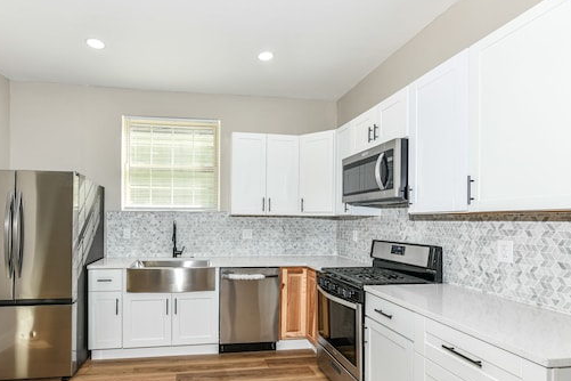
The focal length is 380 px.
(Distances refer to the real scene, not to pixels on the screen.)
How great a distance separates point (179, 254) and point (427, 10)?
3142mm

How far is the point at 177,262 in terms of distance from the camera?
3.96 m

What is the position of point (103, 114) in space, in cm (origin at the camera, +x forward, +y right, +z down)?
(402, -198, -82)

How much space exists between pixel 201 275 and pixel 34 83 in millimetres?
2676

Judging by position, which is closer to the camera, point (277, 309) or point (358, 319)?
point (358, 319)

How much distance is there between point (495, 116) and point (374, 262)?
188 cm

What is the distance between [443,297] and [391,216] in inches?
49.0

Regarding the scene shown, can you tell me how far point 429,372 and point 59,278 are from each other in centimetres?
275

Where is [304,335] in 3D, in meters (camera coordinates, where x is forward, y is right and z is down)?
(3.70, 0.19, 1.44)

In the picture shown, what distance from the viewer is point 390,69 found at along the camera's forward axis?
347 cm

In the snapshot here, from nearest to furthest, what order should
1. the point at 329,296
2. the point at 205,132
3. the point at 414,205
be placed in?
the point at 414,205, the point at 329,296, the point at 205,132

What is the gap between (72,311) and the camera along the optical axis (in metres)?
2.95

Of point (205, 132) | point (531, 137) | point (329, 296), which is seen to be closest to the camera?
point (531, 137)

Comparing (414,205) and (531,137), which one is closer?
(531,137)

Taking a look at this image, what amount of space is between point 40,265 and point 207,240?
170 centimetres

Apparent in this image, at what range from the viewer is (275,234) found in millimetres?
4392

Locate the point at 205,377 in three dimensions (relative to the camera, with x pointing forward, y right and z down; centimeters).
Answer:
(306, -67, 156)

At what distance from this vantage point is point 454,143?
210 centimetres

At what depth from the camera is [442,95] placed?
7.26 ft

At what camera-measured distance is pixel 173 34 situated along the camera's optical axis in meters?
2.94

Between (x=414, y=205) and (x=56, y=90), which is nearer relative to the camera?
(x=414, y=205)

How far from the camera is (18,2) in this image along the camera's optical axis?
2459 millimetres

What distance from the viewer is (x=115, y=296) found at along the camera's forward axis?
132 inches
